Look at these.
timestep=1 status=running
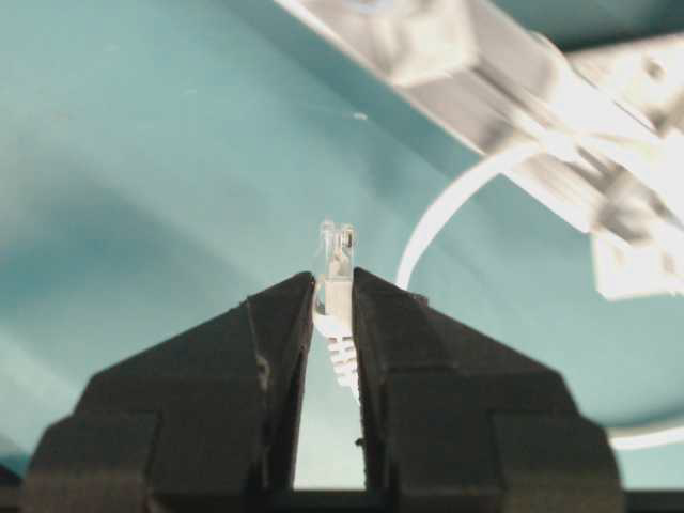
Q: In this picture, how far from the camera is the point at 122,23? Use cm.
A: 20.8 cm
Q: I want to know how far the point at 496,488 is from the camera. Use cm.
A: 7.9 cm
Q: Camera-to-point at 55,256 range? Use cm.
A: 22.8 cm
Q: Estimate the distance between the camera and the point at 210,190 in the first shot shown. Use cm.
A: 21.7 cm
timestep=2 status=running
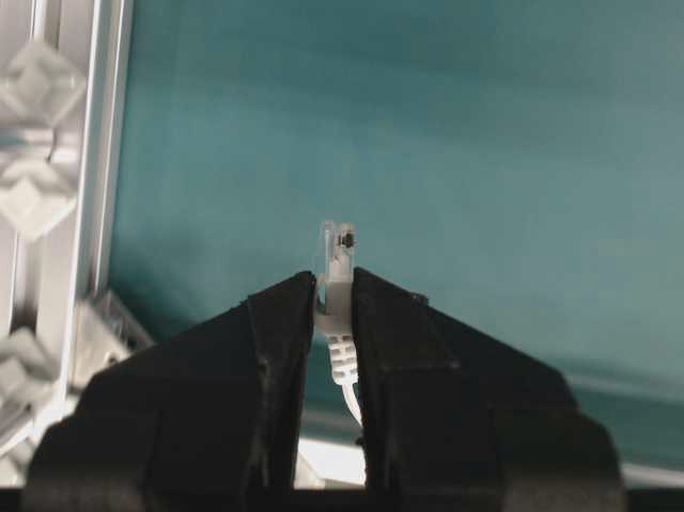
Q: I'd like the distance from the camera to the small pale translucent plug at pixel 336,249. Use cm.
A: 14.0 cm
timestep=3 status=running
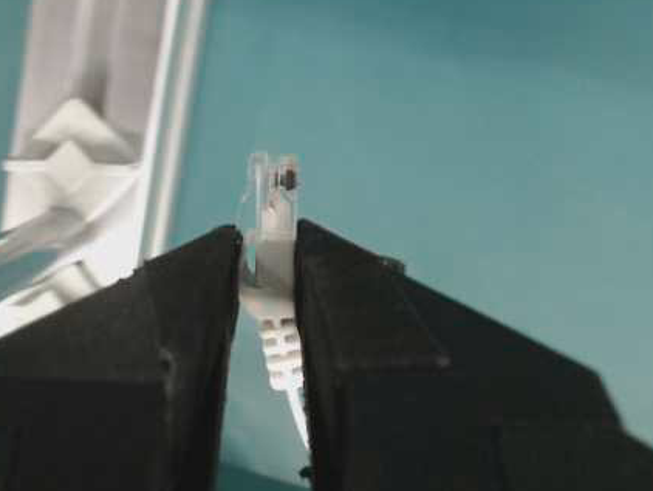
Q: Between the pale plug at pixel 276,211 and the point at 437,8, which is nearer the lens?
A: the pale plug at pixel 276,211
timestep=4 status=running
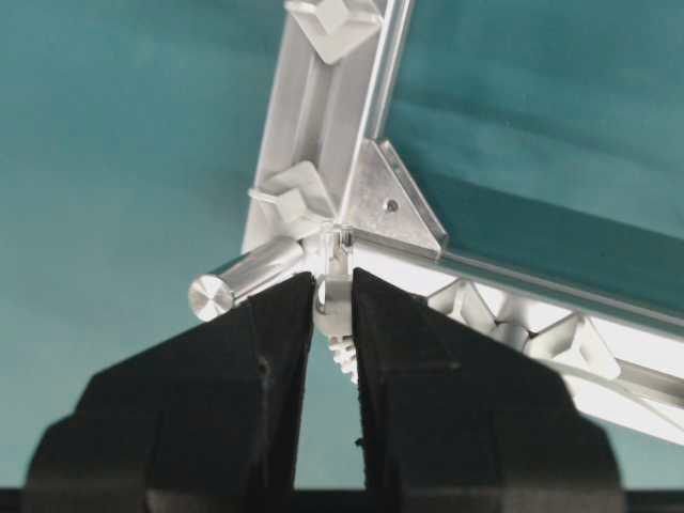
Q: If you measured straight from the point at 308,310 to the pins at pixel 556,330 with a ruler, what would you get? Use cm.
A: 7.9 cm
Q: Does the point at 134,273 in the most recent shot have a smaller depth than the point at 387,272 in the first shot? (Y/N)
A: N
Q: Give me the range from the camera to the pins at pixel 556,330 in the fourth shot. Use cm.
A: 18.8 cm
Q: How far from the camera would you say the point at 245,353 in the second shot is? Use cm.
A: 10.8 cm
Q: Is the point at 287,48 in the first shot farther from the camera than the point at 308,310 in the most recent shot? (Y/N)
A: Y
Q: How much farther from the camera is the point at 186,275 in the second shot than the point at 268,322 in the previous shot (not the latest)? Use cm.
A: 9.6 cm
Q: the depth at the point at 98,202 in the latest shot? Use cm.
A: 26.5 cm
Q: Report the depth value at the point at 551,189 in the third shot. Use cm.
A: 22.0 cm
